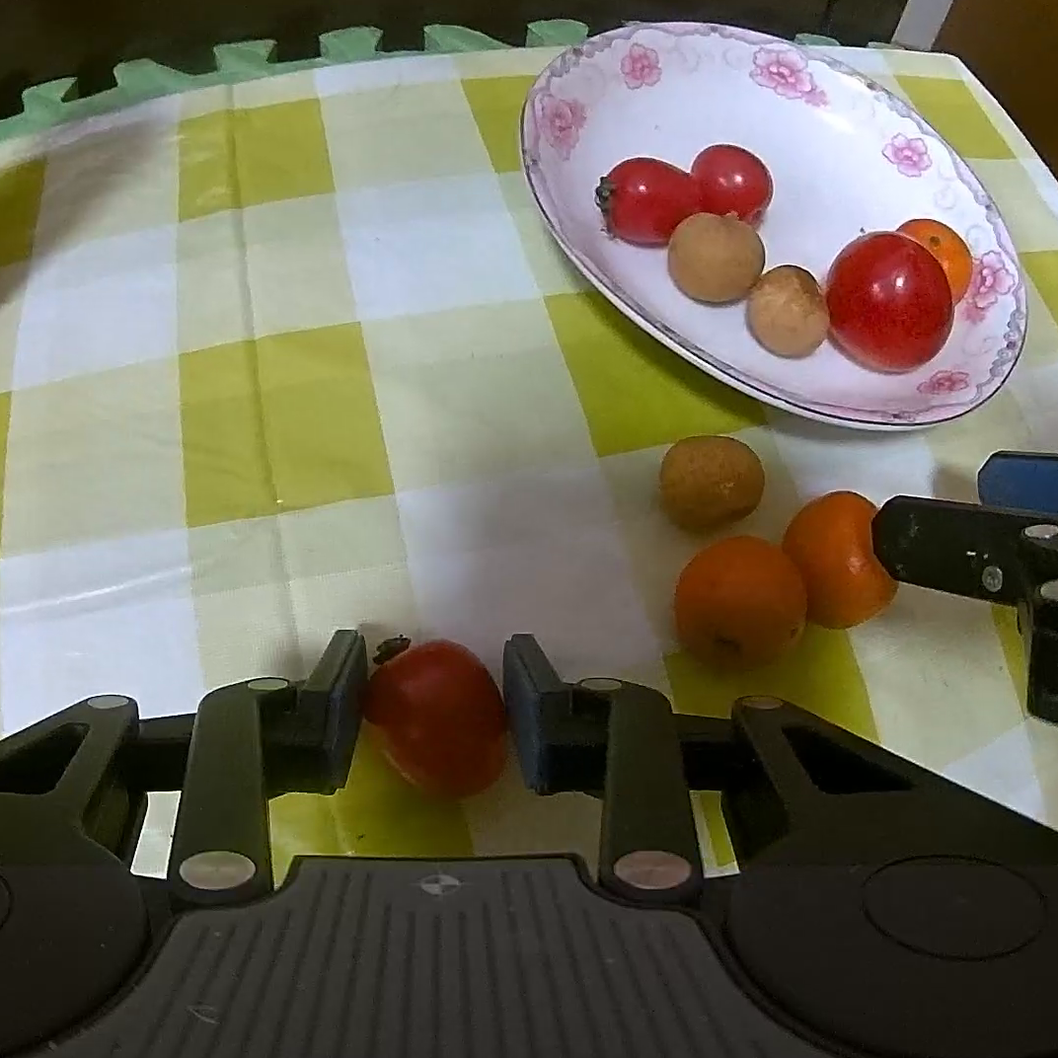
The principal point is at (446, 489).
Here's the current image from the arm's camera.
What is the position of the loose longan expressed in the camera frame? Axes: x forward, y left, z up. Answer in millimetres. -> [177, -68, 0]
